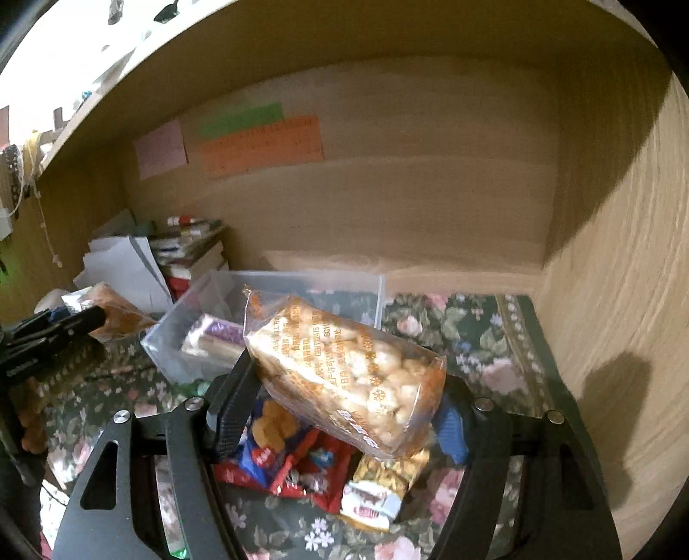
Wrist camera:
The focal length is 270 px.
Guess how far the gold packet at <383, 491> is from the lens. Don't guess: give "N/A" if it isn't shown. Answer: 142 mm
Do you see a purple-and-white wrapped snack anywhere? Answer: yes
